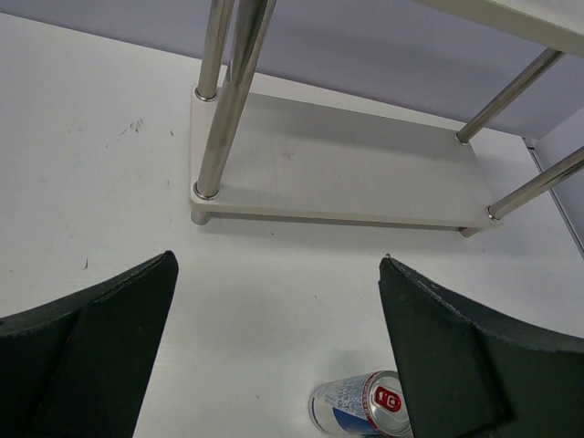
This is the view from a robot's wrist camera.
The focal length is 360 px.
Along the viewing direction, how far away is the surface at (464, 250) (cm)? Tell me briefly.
It's about 61.1 cm away.
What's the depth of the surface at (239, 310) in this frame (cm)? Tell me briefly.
Depth: 43.1 cm.
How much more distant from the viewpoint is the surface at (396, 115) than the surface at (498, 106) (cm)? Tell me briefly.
Close to 14.8 cm.
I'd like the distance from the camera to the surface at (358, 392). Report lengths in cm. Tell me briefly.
The surface at (358, 392) sits about 31.7 cm away.
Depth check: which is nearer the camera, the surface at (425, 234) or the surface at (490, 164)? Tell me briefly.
The surface at (425, 234), I think.
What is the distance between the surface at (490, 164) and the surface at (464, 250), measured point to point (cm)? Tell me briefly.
26.5 cm
